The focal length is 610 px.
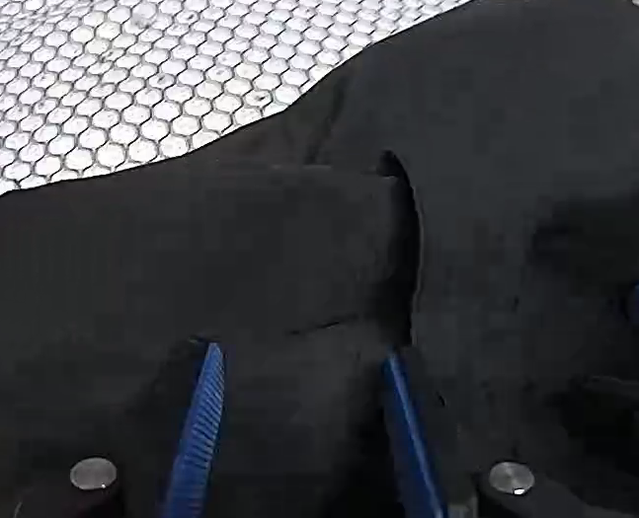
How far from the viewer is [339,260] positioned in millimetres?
152

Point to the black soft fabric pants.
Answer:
[562, 178]

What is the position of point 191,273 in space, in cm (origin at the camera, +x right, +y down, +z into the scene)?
(-3.2, 0.4, 14.9)

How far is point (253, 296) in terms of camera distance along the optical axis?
147 millimetres

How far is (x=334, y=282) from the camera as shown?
0.151 meters

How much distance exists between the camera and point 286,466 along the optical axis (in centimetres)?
12.8

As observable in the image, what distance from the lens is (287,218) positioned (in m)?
0.153

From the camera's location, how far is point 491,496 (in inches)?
3.13

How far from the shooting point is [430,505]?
7.9 cm

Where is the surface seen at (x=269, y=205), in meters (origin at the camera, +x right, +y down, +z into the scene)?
(-0.013, -0.014, 0.155)

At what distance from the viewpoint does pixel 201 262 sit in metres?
0.150
